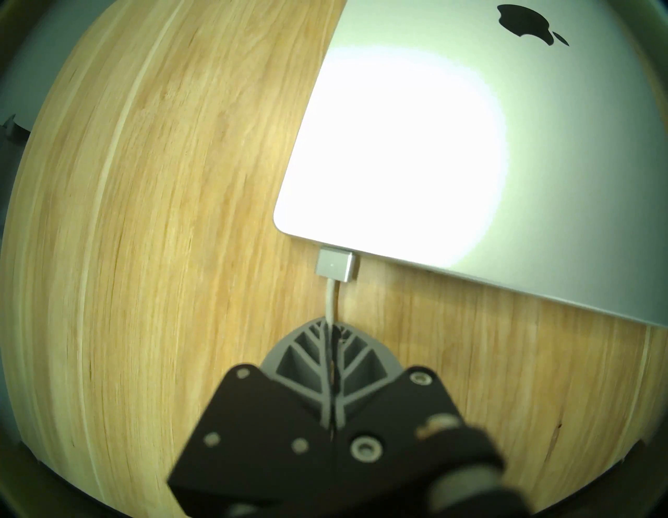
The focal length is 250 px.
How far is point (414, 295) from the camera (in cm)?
11.5
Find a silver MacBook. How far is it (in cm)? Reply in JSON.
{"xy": [452, 163], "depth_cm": 10.4}
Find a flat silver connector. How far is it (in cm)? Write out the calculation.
Position in the image: (335, 265)
Opposite edges: (317, 261), (355, 268)
Size in pixels = √((355 − 317)² + (268 − 261)²) = 39 px
Actual size ≈ 1.7 cm
Distance = focal length × actual size ÷ size in pixels = 250 × 1.7 ÷ 39 = 10.9 cm
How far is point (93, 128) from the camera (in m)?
0.189
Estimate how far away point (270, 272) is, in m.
0.131
